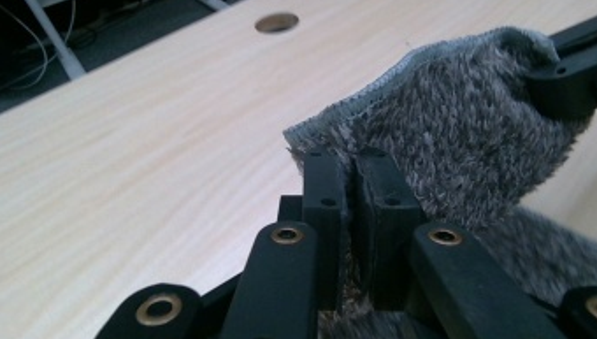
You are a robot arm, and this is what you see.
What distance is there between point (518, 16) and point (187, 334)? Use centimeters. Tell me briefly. Just about 43.4 centimetres.
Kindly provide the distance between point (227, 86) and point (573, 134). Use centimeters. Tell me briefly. Approximately 27.2 centimetres.
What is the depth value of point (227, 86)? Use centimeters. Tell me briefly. That's 34.5 centimetres.
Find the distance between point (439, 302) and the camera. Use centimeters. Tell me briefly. Looks like 5.7 centimetres.
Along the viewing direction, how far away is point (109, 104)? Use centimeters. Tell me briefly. 34.9 centimetres.
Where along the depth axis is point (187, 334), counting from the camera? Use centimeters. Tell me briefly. That's 5.4 centimetres.
